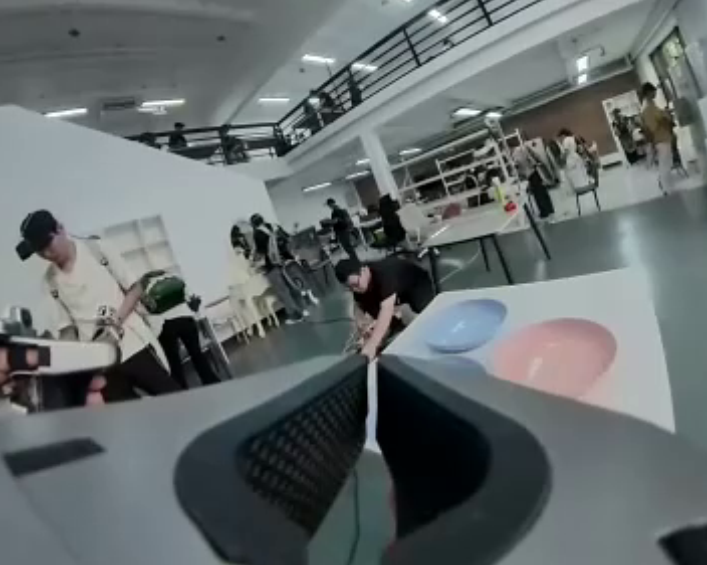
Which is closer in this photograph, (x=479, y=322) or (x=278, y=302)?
(x=479, y=322)

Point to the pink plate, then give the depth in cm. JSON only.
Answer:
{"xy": [553, 354], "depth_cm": 57.5}

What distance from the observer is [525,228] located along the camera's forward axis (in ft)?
13.589

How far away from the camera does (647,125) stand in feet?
8.924

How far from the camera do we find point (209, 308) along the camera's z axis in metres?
3.666

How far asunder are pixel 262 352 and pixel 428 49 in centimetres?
461.0

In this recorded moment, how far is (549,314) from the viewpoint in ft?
2.338

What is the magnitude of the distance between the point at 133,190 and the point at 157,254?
822 mm

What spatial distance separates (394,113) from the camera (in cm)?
431.0

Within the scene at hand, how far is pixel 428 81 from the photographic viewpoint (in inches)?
145.79

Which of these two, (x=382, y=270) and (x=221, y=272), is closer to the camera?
(x=382, y=270)

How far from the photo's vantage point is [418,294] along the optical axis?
2289 mm

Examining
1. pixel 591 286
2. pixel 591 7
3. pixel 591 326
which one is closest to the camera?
pixel 591 326

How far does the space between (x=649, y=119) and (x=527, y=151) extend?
77.62 inches

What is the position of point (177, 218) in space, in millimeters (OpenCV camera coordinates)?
(-2263, -738, 3577)

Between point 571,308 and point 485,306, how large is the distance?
0.250 m

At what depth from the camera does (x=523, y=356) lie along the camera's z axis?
614 millimetres

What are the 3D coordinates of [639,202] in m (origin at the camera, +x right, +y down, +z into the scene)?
(3.694, -0.845, 2.872)
